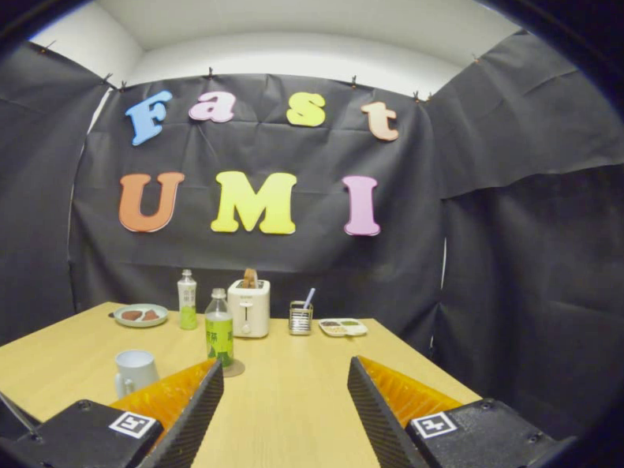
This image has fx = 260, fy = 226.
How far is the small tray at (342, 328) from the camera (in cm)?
87.8
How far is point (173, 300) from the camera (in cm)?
100.5
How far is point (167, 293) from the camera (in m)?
1.00
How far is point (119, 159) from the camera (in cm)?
95.2
